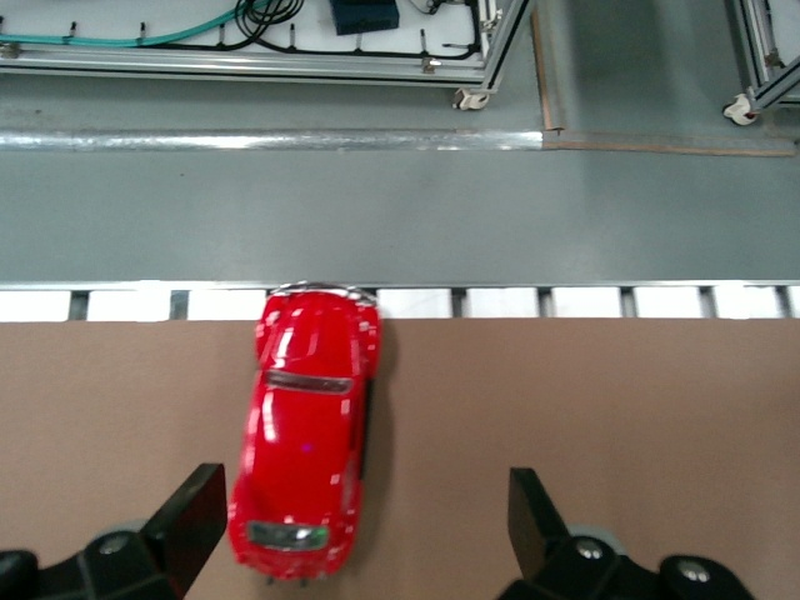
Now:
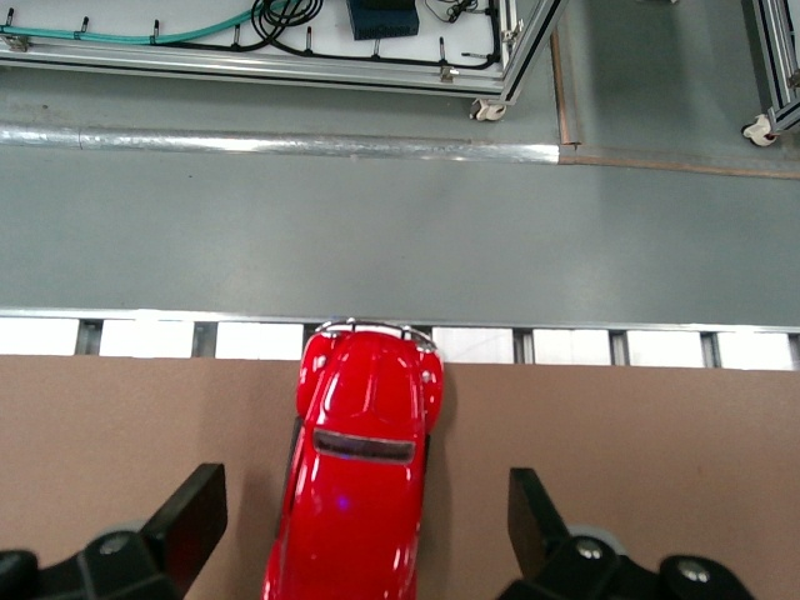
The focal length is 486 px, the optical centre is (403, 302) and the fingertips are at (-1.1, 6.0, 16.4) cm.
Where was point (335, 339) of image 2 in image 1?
[288, 297]
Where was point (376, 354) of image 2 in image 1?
[322, 309]
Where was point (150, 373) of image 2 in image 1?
[133, 334]
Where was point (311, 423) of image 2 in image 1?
[265, 365]
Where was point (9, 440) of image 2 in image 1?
[10, 393]
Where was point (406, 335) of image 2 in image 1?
[352, 294]
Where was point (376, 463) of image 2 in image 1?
[317, 395]
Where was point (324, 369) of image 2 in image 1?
[277, 322]
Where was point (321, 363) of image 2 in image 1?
[275, 317]
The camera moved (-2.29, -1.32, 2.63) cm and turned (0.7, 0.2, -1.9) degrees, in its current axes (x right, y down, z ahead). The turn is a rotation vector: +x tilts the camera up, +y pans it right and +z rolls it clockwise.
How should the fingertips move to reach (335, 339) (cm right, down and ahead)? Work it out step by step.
Same point in image 1: (288, 297)
Lens distortion: small
With the camera's turn undone = (288, 297) rotated by (-0.7, -0.2, 1.9) degrees = (286, 299)
Disparity in x = 286 − 335 = -49 px
Pixels from centre = 286 − 403 = -117 px
Depth = (focal length × move right − pixels from centre × move ahead) ÷ disparity = (486 × (-2.29) − (-117) × 2.63) ÷ (-49) = (-1112.94 − (-307.71)) ÷ (-49) = -805.23 ÷ (-49) = 16.4 cm
Right of the camera = (x − centre x) × depth ÷ focal length = (335 − 403) × 16.4 ÷ 486 = -2.3 cm
Down from the camera = (y − centre y) × depth ÷ focal length = (339 − 302) × 16.4 ÷ 486 = 1.2 cm
From the fingertips = (right, down, depth) − fingertips = (-2.3, 1.2, 16.4) − (-1.1, 6.0, 16.4) = (-1.2, -4.8, 0.0) cm
If I closed now, would that point be between the fingertips? no
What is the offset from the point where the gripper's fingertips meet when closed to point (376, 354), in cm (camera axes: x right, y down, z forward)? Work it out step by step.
Same point in image 1: (322, 309)
Lens distortion: small
With the camera's turn undone = (322, 309) rotated by (-0.7, -0.2, 1.9) degrees = (320, 312)
Disparity in x = 320 − 376 = -56 px
Pixels from centre = 320 − 403 = -83 px
Depth = (focal length × move right − pixels from centre × move ahead) ÷ disparity = (486 × (-2.29) − (-83) × 2.63) ÷ (-56) = (-1112.94 − (-218.29)) ÷ (-56) = -894.65 ÷ (-56) = 16.0 cm
Right of the camera = (x − centre x) × depth ÷ focal length = (376 − 403) × 16.0 ÷ 486 = -0.9 cm
Down from the camera = (y − centre y) × depth ÷ focal length = (354 − 302) × 16.0 ÷ 486 = 1.7 cm
From the fingertips = (right, down, depth) − fingertips = (-0.9, 1.7, 16.0) − (-1.1, 6.0, 16.4) = (0.2, -4.3, -0.4) cm
If I closed now, would that point be between the fingertips? no
